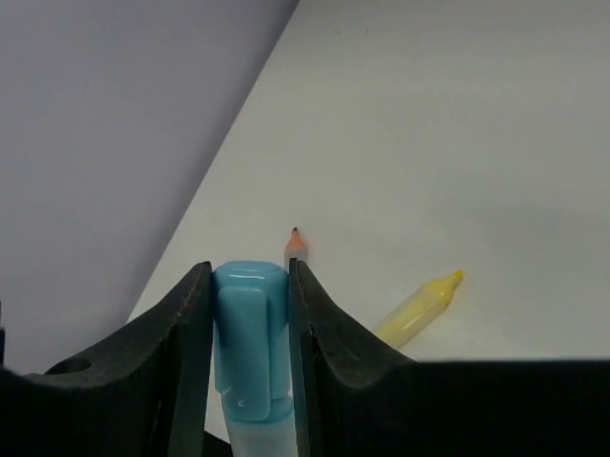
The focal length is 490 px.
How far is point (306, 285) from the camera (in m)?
0.122
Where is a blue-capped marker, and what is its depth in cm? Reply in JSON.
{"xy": [251, 289], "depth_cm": 13.9}
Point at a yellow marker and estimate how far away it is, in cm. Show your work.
Pixel: (432, 297)
Opposite edges: (412, 295), (433, 319)
Apparent size = √((433 − 412)² + (319 − 295)²) = 32 px
True size ≈ 2.2 cm
Depth = focal length × true size / apparent size = 490 × 2.2 / 32 = 33.7 cm
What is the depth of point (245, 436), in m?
0.164
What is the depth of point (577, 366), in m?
0.034
